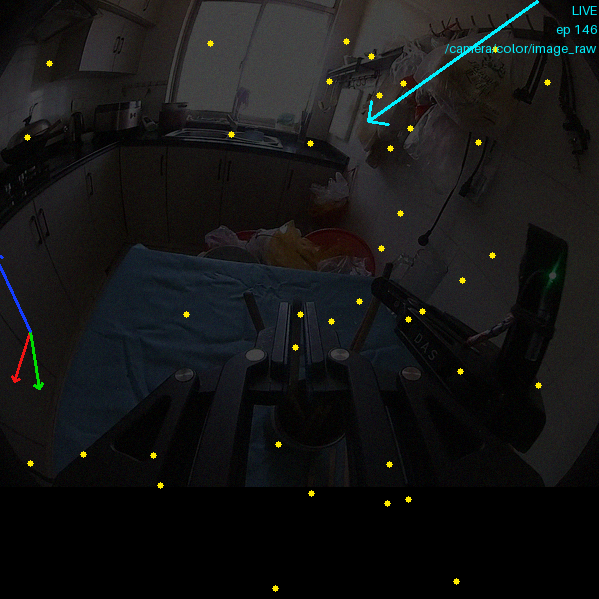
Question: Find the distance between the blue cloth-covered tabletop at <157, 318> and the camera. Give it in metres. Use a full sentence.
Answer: The image puts the blue cloth-covered tabletop at <157, 318> at a depth of 0.320 m.

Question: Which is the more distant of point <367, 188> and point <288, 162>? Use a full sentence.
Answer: Seen from the camera, of point <367, 188> and point <288, 162> the further one is point <288, 162>.

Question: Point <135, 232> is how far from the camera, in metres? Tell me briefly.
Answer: Point <135, 232> sits 1.368 m from the camera.

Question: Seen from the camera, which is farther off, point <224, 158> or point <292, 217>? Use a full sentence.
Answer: Comparing how far point <224, 158> and point <292, 217> are from the camera, the farther is point <292, 217>.

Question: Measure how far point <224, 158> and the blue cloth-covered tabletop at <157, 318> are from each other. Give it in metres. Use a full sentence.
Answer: distance from point <224, 158> to the blue cloth-covered tabletop at <157, 318> is roughly 1.094 m

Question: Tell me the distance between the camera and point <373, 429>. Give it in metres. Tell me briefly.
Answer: The camera is separated from point <373, 429> by 0.045 m.

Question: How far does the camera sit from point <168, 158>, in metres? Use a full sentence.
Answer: Seen from the camera, point <168, 158> lies at a depth of 1.122 m.

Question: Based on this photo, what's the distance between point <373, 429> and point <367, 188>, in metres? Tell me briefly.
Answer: The 3D distance between point <373, 429> and point <367, 188> comes to 1.114 m.

